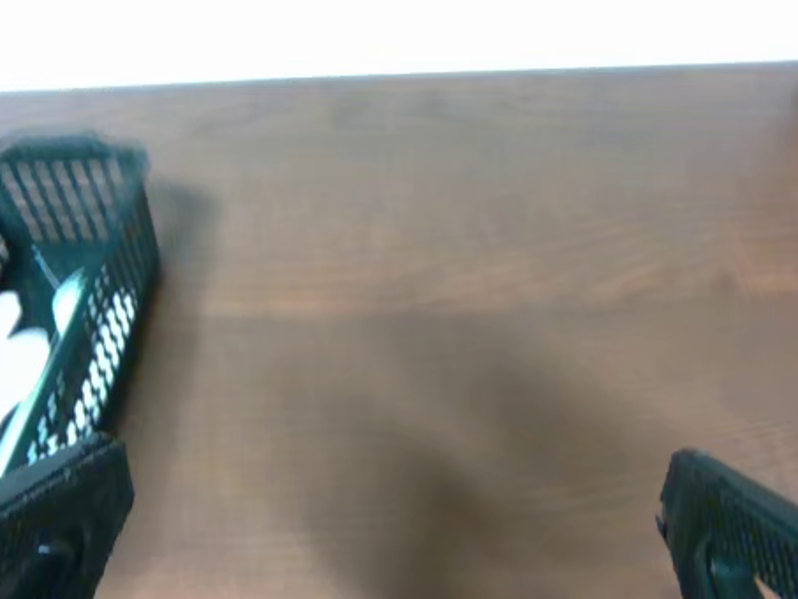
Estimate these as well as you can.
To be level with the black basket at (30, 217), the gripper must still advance 12 in.
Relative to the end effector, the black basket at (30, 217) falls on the left.
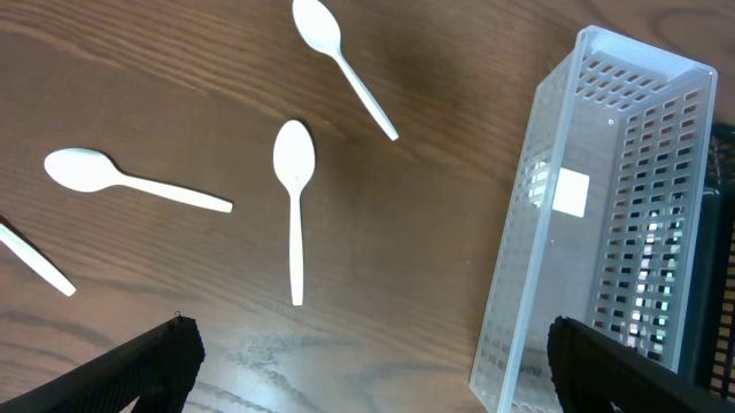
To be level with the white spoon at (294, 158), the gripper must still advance 10 in.
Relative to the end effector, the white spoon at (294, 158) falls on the left.
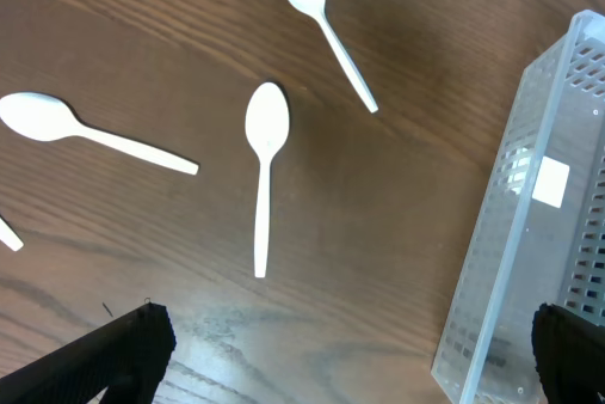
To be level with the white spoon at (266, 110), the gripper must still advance 11 in.
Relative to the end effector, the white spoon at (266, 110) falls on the left.
